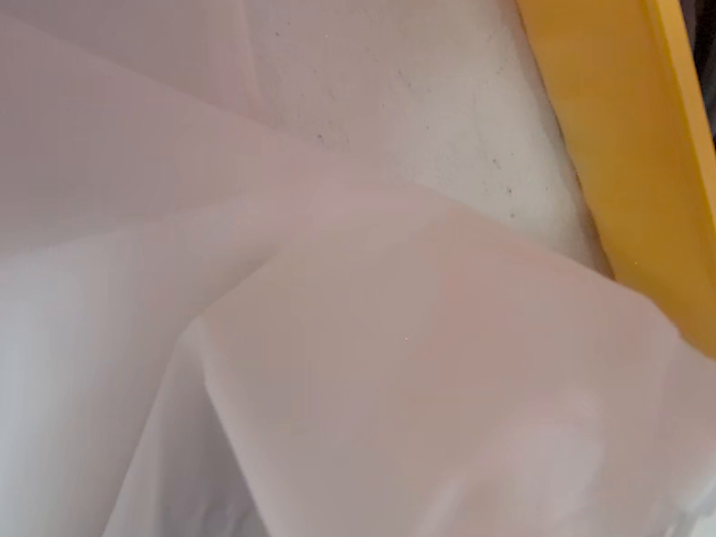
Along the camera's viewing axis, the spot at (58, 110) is 15 cm out.
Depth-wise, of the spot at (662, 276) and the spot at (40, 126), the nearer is the spot at (40, 126).
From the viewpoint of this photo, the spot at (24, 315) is 15 cm away.
